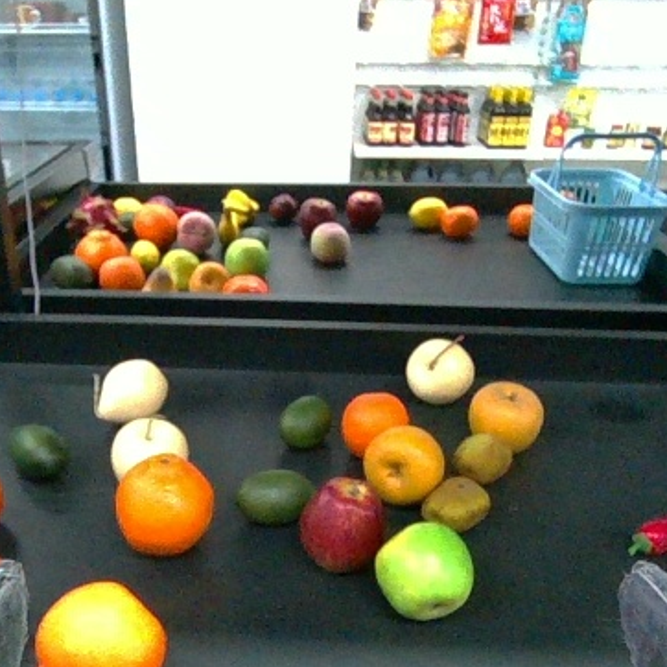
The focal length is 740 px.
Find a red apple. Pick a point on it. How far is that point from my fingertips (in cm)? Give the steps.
Where the fingertips would meet: at (314, 591), depth ≈ 10.0 cm
Red apple: at (341, 520), depth ≈ 67.6 cm
Ahead = object depth − fingertip depth = 67.6 − 10.0 = 57.6 cm
Right of the fingertips ≈ 7.0 cm
Down from the fingertips ≈ 6.3 cm
Distance = √(ahead² + right² + down²) = √(57.6² + 7.0² + 6.3²) = 58.4 cm
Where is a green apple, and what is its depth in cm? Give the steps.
Location: (424, 564)
Opposite edges: (401, 531), (450, 612)
Apparent span = √((450 − 401)² + (612 − 531)²) = 95 px
Physical span ≈ 7.9 cm
Depth = focal length × physical span / apparent span = 740 × 7.9 / 95 = 61.5 cm
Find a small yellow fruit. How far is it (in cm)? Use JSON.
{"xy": [428, 210], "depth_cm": 173.8}
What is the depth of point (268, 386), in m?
1.028
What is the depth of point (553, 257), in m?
1.482
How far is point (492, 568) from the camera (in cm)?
71.1
